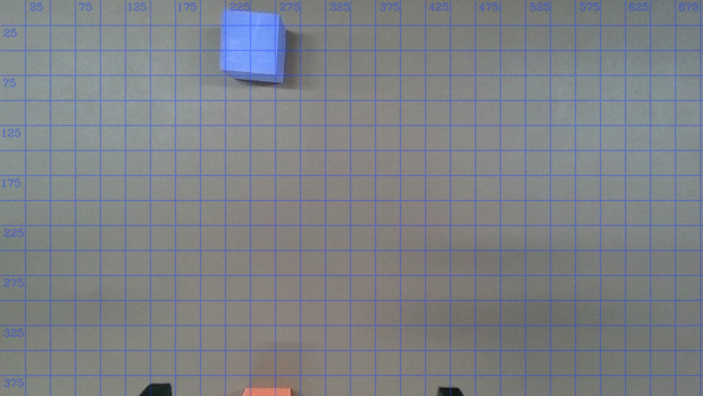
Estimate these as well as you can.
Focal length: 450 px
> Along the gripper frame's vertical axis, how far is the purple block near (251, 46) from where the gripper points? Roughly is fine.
The purple block near (251, 46) is 22 cm up.
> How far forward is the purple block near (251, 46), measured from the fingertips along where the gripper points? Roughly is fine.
Roughly 34 cm ahead of the tips.
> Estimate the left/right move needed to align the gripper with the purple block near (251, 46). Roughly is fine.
8 cm left to line up with the purple block near (251, 46).
